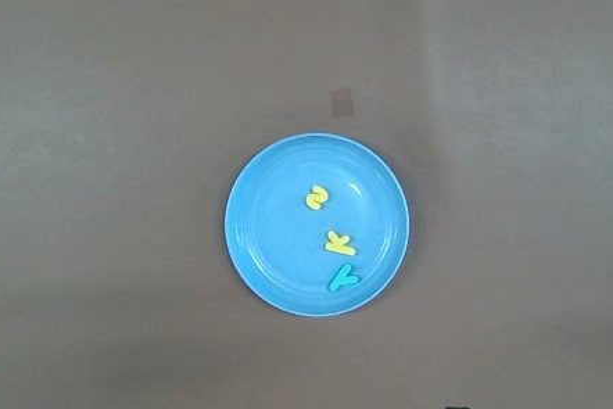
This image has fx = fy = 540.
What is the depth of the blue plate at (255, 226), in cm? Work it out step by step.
Real size ≈ 20.0 cm
Edge pixels: (223, 225), (409, 225)
Size in pixels = 409 - 223 = 186 px
Depth = focal length × real size / size in pixels = 540 × 20.0 / 186 = 58.1 cm
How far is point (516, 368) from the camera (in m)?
0.603
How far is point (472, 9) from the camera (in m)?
0.580
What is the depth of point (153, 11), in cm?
59.1
